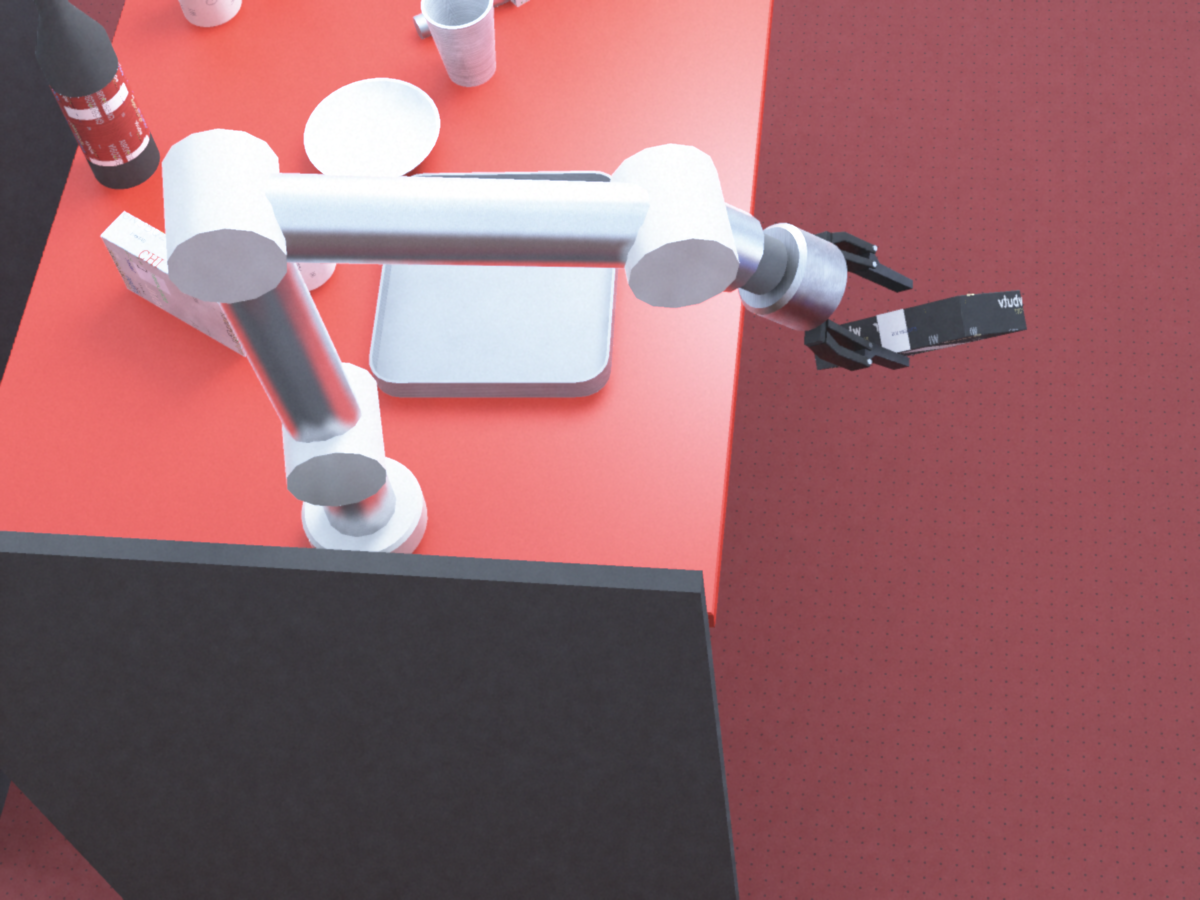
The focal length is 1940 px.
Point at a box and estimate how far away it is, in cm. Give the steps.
Pixel: (941, 323)
Edge pixels: (867, 340), (1022, 305)
Apparent size = √((1022 - 867)² + (340 - 305)²) = 159 px
Actual size ≈ 13.8 cm
Depth = focal length × actual size / apparent size = 1940 × 13.8 / 159 = 168.4 cm
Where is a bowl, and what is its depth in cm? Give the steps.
Pixel: (372, 129)
Edge pixels: (306, 125), (438, 129)
Apparent size = √((438 - 306)² + (129 - 125)²) = 132 px
Actual size ≈ 14.5 cm
Depth = focal length × actual size / apparent size = 1940 × 14.5 / 132 = 213.1 cm
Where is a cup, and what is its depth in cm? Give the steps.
Pixel: (463, 38)
Edge pixels: (436, 44), (494, 41)
Apparent size = √((494 - 436)² + (44 - 41)²) = 58 px
Actual size ≈ 6.3 cm
Depth = focal length × actual size / apparent size = 1940 × 6.3 / 58 = 210.7 cm
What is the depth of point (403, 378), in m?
1.957
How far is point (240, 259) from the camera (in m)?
1.439
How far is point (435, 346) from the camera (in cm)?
197.4
